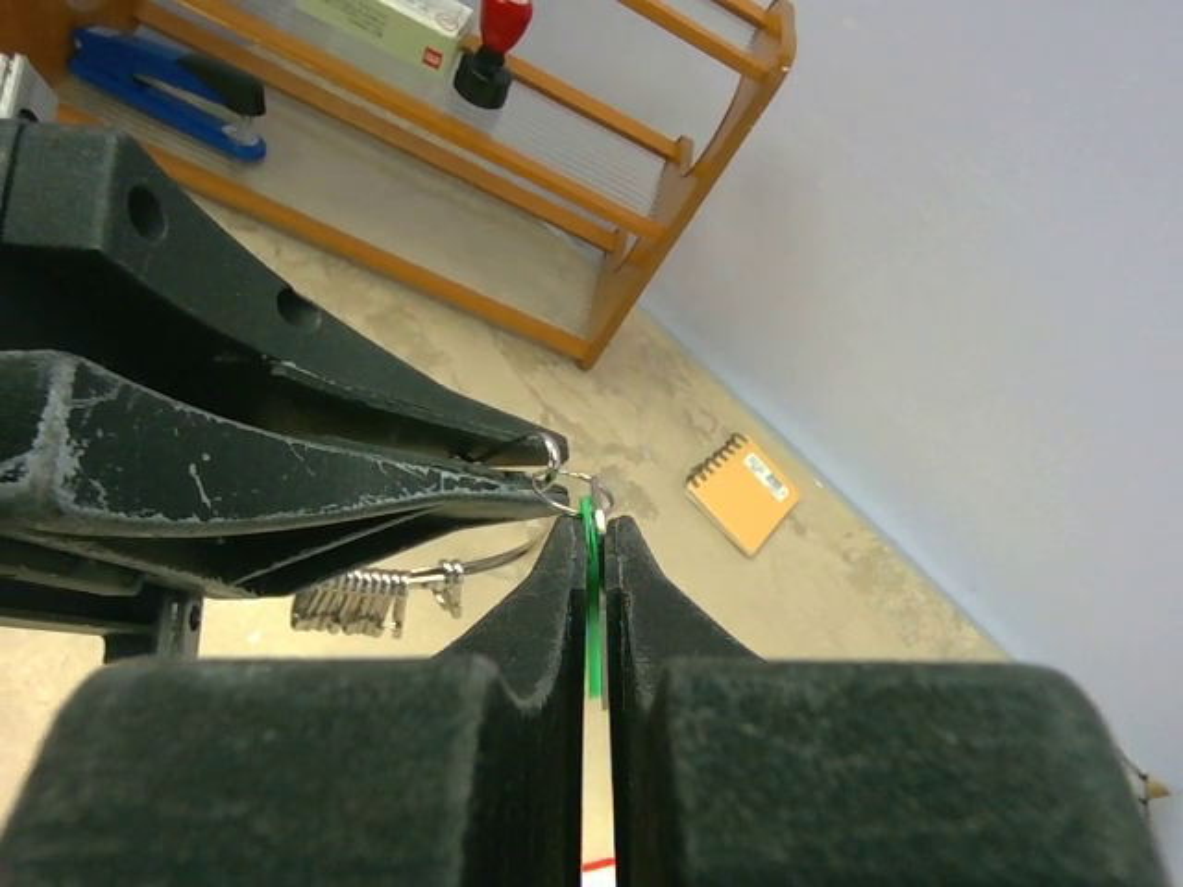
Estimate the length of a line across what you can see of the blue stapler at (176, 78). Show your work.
Physical size ≈ 6.3 cm
Edge pixels: (156, 119), (190, 51)
Apparent size = √((190 − 156)² + (119 − 51)²) = 76 px
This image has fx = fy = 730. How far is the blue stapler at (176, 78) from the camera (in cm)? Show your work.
Distance = focal length × physical size / apparent size = 730 × 6.3 / 76 = 60.5 cm
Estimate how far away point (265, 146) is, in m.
0.614
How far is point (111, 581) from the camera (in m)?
0.117
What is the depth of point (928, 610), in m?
0.684
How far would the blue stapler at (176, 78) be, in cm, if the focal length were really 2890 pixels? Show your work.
Distance = focal length × physical size / apparent size = 2890 × 6.3 / 76 = 239.6 cm
